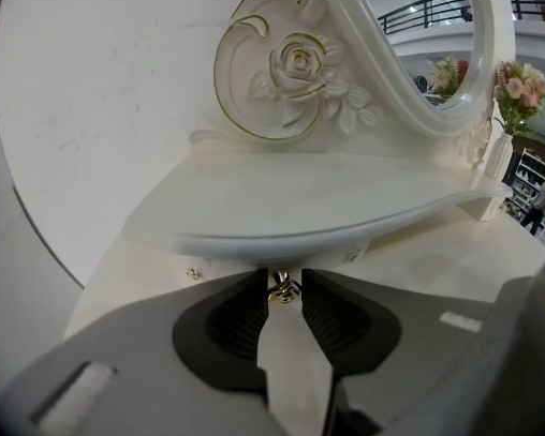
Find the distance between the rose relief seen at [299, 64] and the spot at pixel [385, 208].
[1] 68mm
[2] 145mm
2
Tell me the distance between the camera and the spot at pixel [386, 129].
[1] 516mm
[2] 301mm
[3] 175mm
3
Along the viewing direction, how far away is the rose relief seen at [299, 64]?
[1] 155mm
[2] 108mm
2
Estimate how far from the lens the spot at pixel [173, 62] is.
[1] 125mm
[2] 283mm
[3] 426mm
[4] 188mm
1
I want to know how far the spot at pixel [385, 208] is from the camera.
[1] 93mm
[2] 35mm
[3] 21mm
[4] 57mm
1
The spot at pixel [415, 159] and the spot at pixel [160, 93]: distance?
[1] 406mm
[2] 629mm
1
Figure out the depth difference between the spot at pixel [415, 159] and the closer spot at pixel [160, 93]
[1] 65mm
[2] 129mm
1
